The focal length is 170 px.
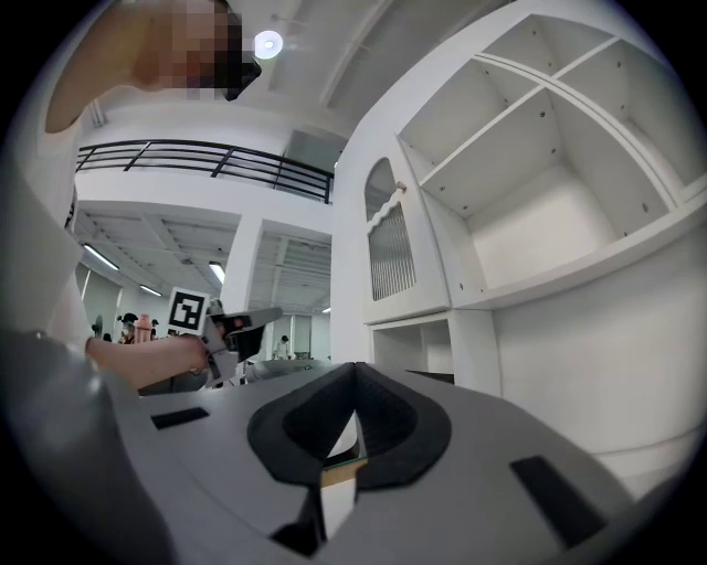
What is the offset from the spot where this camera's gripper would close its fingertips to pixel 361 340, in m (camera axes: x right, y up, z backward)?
(0.046, -0.317, -0.874)

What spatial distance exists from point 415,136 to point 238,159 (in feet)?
8.369

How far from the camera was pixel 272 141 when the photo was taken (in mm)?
2352

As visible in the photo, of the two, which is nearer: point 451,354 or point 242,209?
point 451,354

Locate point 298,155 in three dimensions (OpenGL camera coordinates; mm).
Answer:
(-1291, 2858, -3183)

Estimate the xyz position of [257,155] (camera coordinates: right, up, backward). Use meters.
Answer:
(-1.434, 1.843, -1.910)

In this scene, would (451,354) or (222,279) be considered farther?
(222,279)

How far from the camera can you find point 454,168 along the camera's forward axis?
0.326 metres

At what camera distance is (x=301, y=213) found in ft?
5.780

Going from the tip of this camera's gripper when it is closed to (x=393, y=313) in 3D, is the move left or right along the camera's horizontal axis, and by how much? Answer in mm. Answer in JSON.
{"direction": "right", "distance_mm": 102}

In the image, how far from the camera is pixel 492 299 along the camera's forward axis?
23.7 centimetres

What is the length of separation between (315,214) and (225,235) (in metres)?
1.442

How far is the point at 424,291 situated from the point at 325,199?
227.5cm

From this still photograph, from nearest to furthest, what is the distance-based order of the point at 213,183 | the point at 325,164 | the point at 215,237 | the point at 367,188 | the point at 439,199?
the point at 439,199 < the point at 367,188 < the point at 213,183 < the point at 215,237 < the point at 325,164

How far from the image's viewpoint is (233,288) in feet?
3.950

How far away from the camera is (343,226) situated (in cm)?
156.1

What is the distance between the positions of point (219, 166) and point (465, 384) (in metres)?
2.904

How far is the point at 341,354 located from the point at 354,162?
189.2 centimetres

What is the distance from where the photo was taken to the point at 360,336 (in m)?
1.002

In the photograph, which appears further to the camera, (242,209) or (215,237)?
(215,237)

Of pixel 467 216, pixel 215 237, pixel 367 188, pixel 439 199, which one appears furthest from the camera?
pixel 215 237

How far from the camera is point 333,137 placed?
2883 millimetres

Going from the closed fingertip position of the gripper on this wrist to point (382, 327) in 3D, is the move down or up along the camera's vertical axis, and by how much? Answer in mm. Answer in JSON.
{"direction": "down", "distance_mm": 81}

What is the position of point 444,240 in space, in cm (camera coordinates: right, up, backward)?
(20.6, 9.2, -35.4)

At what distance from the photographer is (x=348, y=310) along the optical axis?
3.939 ft

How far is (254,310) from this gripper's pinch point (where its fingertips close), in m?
0.230

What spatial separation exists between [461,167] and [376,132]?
1.394 meters
